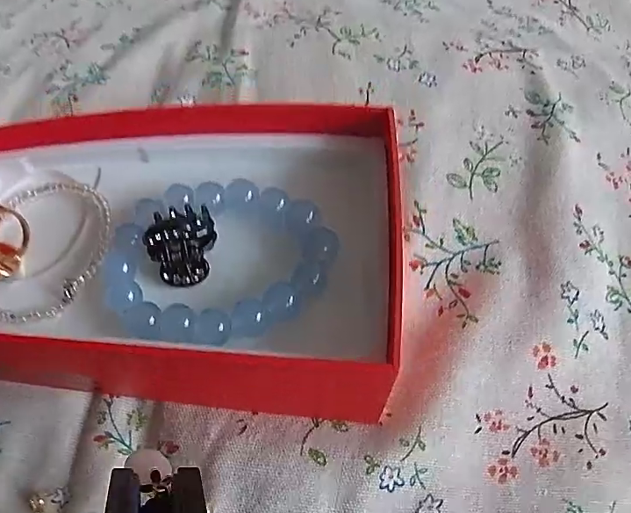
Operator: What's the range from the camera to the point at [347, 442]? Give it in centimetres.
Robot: 17.9 cm
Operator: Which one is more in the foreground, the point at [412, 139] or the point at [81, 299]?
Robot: The point at [81, 299]
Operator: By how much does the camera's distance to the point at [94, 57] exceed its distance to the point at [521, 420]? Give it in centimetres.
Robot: 10.9 cm
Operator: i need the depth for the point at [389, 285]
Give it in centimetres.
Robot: 16.3 cm
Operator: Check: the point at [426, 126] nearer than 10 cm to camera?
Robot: Nope
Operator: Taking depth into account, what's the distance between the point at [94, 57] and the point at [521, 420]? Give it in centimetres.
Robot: 29.6 cm
